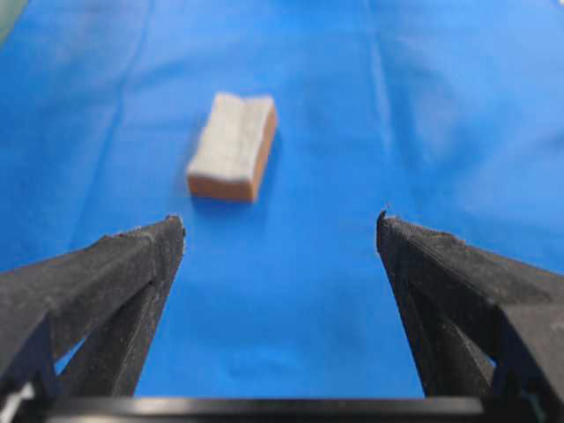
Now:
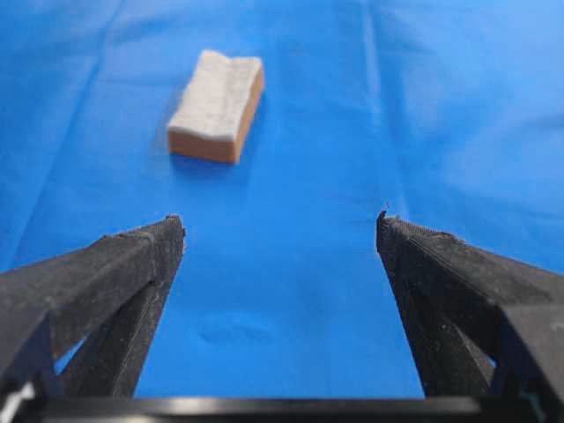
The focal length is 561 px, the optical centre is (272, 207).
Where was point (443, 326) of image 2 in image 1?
on the gripper
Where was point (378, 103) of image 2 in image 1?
[388, 132]
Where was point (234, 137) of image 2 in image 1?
[250, 177]
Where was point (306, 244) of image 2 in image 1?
[324, 278]
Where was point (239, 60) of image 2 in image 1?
[252, 101]
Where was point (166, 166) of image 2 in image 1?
[187, 209]
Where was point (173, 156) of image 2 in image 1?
[193, 199]
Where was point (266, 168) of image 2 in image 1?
[282, 205]
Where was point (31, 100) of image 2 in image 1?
[58, 153]
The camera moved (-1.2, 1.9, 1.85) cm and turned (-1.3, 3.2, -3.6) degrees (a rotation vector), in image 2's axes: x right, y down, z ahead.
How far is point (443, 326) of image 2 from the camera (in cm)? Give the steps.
Match in image 1: it moves with the camera, so can't triangulate
Estimated depth ≈ 13.3 cm
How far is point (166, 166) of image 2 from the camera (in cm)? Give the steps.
Match in image 1: (187, 209)
Lens distortion: small
Corrected for the turn = (187, 209) rotated by (1.3, -3.2, 3.6) degrees = (155, 190)
Disparity in y = 190 - 166 = 24 px
Pixels from centre = 190 - 207 = -17 px
Depth = (focal length * move down - pixels from centre * move ahead) / disparity = (561 * 1.9 - (-17) * 1.85) / 24 = (1065.9 - (-31.45)) / 24 = 1097.35 / 24 = 45.7 cm
